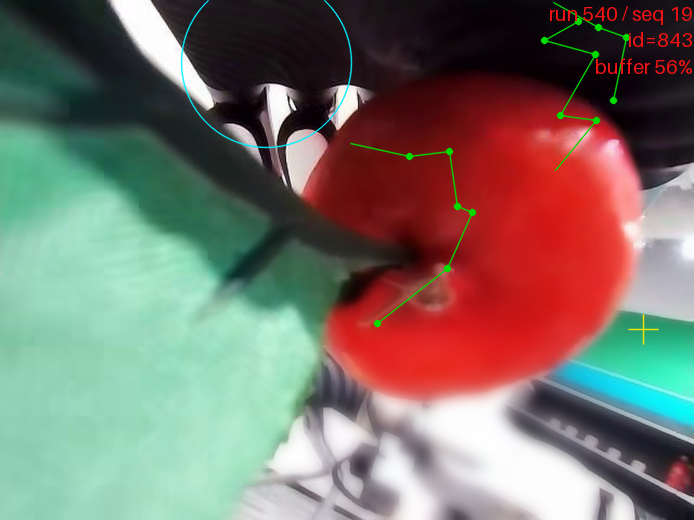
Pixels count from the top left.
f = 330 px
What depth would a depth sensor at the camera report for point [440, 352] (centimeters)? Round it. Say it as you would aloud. Seven centimetres
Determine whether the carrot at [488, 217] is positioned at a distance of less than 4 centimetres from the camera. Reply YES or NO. NO
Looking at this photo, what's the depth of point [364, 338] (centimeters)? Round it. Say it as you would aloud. Seven centimetres
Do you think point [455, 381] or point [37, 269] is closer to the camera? Point [37, 269]
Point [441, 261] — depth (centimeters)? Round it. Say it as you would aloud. Six centimetres
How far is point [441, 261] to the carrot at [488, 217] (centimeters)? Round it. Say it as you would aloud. One centimetre
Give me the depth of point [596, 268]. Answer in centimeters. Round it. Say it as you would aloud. Six centimetres
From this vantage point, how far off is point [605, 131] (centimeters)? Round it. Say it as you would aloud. Five centimetres
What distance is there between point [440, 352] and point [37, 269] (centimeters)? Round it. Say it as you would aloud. Six centimetres
